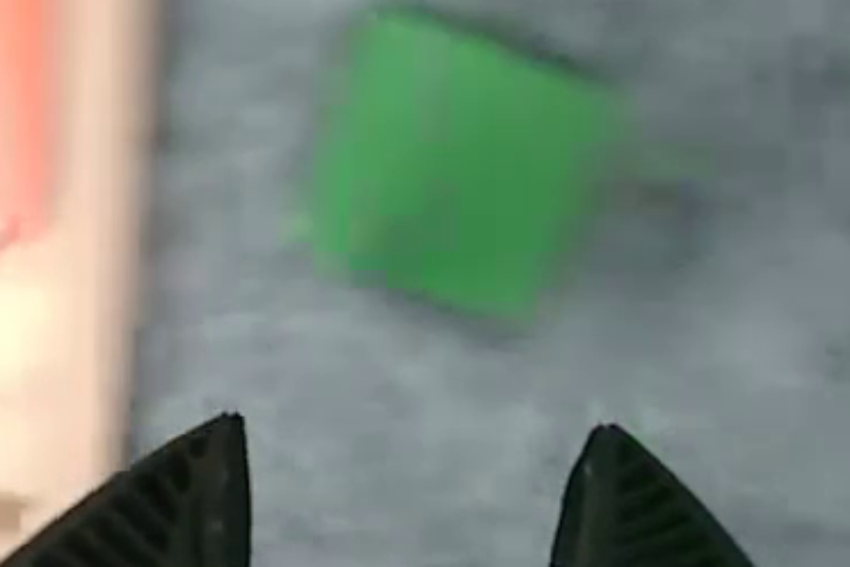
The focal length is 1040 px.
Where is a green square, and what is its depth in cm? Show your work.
Location: (462, 156)
Endpoints: (410, 292), (500, 45)
Apparent span = sqrt((500 - 410)^2 + (292 - 45)^2) = 263 px
Actual span ≈ 3.8 cm
Distance from the camera = focal length * actual span / apparent span = 1040 * 3.8 / 263 = 15.0 cm
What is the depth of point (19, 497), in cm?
17.2
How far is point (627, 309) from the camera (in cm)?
16.4
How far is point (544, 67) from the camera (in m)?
0.147
